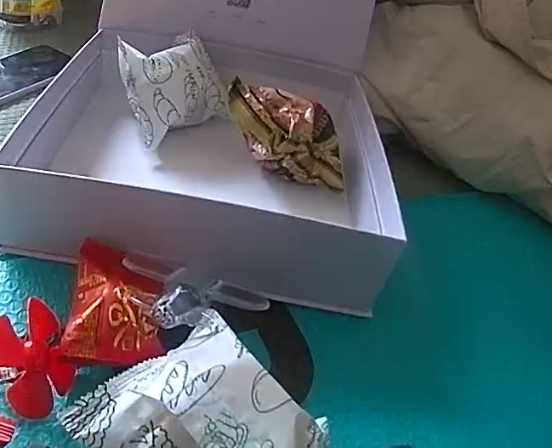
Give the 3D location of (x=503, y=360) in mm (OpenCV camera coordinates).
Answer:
(152, 84, 314)

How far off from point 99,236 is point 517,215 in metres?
0.371

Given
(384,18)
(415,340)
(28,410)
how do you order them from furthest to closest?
(384,18)
(415,340)
(28,410)

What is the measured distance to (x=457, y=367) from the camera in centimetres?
29.8

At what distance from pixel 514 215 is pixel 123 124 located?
350 millimetres

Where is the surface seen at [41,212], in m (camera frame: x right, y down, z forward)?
(-0.123, -0.009, 0.257)

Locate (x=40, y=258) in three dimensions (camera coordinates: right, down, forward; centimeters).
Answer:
(-13.3, 1.7, 27.5)

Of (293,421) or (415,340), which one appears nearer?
(293,421)

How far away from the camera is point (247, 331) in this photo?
0.908 ft

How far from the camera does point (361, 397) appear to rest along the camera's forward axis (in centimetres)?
26.5

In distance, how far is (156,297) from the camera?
0.802 feet

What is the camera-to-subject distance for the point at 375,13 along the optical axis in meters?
0.469

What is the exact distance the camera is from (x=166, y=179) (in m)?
0.353

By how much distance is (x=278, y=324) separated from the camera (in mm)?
287

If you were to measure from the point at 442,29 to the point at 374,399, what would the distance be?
1.132 feet

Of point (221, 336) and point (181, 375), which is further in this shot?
point (221, 336)

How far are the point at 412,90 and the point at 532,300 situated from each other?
204 millimetres

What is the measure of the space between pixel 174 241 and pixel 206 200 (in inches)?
1.21

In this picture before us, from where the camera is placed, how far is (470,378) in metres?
0.295

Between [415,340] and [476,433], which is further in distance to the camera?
[415,340]

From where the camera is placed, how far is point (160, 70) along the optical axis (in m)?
0.362

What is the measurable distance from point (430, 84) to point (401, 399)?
11.40 inches

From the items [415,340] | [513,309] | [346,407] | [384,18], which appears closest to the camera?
[346,407]
